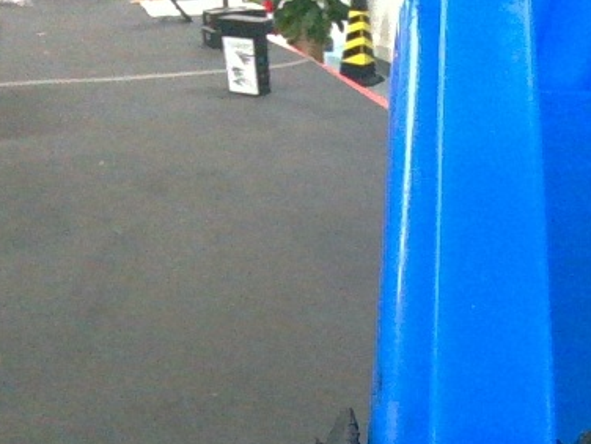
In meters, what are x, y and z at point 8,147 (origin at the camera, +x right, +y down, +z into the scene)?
(-0.419, -0.107, 1.027)

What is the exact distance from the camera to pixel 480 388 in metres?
0.07

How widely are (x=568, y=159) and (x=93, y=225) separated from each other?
24.46 inches

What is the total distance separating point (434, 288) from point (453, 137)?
2.2cm

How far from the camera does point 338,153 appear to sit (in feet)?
3.22

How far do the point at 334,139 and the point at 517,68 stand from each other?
3.120 feet

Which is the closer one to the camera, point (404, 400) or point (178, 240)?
point (404, 400)

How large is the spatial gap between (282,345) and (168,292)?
0.15m

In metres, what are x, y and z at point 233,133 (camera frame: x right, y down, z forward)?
(-0.096, -0.141, 1.070)

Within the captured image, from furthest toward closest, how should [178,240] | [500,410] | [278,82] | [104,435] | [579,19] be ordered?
[278,82], [178,240], [104,435], [579,19], [500,410]

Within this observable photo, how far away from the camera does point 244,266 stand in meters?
0.68

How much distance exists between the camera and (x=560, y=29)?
0.787 ft

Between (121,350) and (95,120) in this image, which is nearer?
(121,350)

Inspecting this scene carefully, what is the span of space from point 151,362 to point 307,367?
0.13m

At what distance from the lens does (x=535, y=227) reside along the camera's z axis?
0.265ft

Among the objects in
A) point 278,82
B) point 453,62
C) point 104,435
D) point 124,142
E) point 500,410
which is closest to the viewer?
point 500,410

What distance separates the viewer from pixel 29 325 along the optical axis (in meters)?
0.59

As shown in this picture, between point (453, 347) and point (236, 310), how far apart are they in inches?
21.00

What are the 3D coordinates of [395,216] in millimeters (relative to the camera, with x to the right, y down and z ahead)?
(16, -1, 101)

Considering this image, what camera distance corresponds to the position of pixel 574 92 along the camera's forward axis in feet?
0.88

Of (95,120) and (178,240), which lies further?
(95,120)

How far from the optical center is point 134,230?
76.6cm

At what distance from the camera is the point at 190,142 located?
1035 mm
